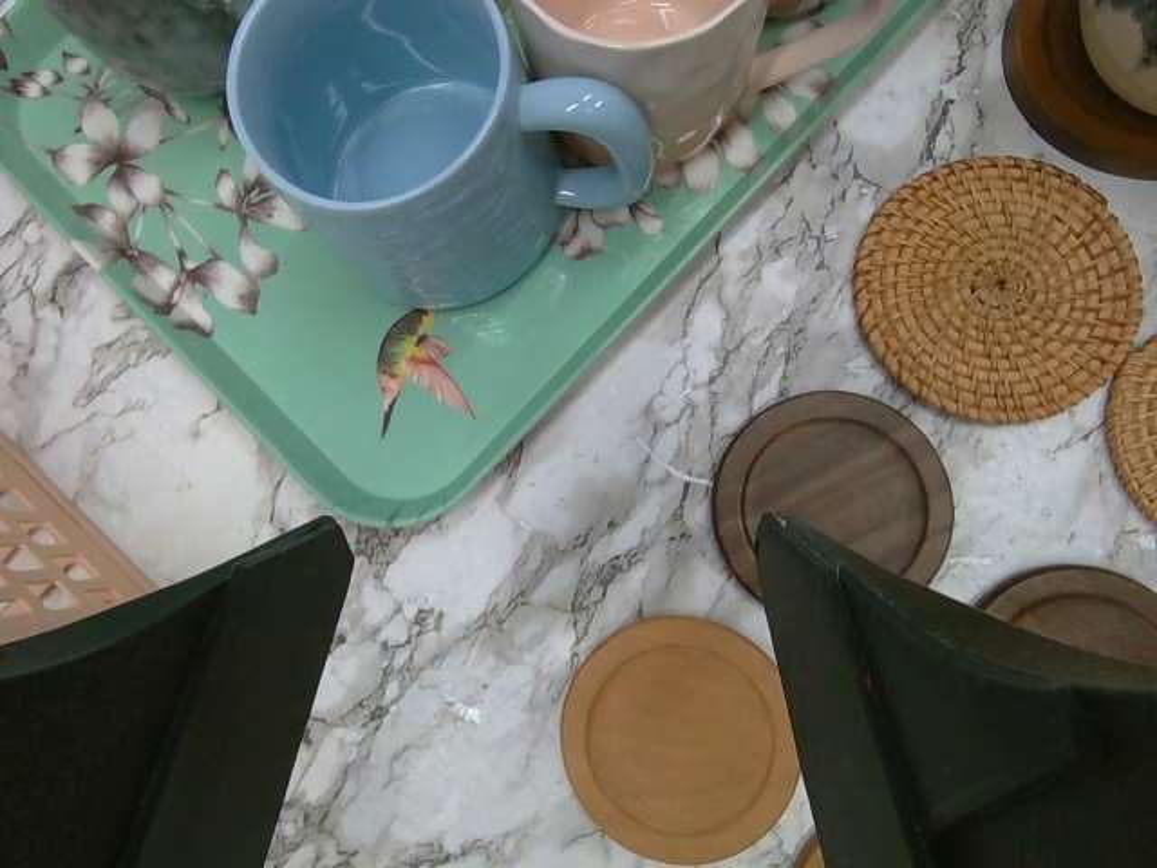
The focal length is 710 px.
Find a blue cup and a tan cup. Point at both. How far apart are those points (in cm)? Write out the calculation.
Blue cup: pixel (391, 116), depth ≈ 29.4 cm
Tan cup: pixel (684, 58), depth ≈ 21.4 cm
Difference in the image plane ≈ 11.3 cm
Depth difference = 29.4 - 21.4 = 8.0 cm
Straight-line distance = √(difference in the image plane² + depth difference²) = √(11.3² + 8.0²) = 13.8 cm
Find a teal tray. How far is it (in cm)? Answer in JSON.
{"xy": [141, 179], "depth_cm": 31.7}
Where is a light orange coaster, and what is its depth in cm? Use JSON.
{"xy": [680, 758], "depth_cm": 26.4}
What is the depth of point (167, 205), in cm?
31.4
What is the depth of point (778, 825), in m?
0.262
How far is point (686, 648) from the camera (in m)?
0.269
